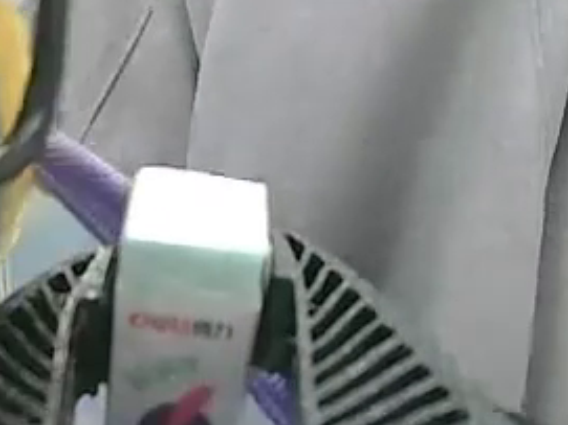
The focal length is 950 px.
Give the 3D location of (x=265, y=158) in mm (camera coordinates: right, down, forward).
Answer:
(-13, -38, 664)

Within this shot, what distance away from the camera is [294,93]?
2.125 ft

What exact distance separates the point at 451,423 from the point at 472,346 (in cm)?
52.2

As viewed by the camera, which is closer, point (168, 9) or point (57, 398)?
point (57, 398)

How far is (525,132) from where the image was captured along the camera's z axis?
586mm

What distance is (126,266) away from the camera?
117 mm

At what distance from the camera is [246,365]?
12.6 centimetres

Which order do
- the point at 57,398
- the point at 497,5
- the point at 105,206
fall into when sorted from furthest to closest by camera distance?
the point at 497,5, the point at 105,206, the point at 57,398

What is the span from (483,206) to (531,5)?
0.127 meters

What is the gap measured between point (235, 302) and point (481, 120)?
1.631 feet

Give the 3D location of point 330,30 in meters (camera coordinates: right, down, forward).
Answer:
(0.031, -0.122, 0.633)

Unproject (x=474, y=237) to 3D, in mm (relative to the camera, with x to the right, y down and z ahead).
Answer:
(118, 15, 600)

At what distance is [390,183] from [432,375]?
0.534 m

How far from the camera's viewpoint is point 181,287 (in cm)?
11.9

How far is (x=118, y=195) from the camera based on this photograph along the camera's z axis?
0.155m

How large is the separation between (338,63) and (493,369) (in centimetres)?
21.6

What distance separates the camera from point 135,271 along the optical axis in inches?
4.63

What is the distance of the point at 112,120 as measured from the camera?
0.732m

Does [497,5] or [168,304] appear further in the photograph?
[497,5]

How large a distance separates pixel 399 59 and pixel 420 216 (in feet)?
0.337

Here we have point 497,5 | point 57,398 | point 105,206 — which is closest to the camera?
point 57,398

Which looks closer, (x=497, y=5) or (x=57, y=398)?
(x=57, y=398)

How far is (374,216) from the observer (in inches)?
25.22
